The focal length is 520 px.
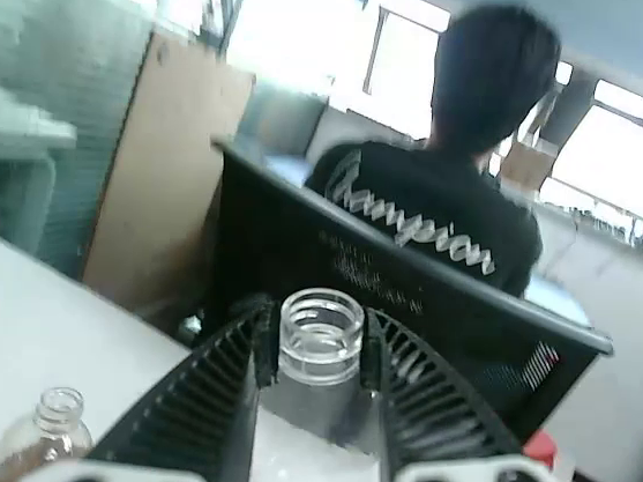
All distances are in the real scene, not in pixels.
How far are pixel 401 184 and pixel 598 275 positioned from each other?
1.712 m

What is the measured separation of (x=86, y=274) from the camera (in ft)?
4.955

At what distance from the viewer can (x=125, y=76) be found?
4.431 ft

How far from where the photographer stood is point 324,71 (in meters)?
2.200

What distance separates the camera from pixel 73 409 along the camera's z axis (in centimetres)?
27.0

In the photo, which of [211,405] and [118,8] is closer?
[211,405]

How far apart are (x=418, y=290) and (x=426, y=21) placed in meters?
1.984

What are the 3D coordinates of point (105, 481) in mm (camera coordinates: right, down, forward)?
(-30, 34, 74)

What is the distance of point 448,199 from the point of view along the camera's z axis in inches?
29.33

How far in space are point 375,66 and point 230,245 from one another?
189.3 cm

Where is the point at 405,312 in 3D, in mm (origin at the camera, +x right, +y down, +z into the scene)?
(108, 92, 661)

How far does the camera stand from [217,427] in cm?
9.3

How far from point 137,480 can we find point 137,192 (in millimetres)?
1563

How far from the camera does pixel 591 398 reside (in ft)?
7.070

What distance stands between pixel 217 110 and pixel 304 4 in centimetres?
53.7

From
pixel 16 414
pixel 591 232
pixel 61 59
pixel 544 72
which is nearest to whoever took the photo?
pixel 16 414

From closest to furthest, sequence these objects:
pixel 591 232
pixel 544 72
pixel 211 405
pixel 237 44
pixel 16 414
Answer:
pixel 211 405, pixel 16 414, pixel 544 72, pixel 237 44, pixel 591 232

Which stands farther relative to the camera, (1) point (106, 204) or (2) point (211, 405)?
(1) point (106, 204)

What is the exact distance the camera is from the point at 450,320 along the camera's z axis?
63.3 cm

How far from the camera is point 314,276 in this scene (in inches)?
28.10

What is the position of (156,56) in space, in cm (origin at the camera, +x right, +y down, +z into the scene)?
(-42.3, -47.5, 136.9)

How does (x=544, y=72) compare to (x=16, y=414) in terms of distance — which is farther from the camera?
(x=544, y=72)

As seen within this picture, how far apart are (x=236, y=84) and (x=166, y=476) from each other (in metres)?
1.728
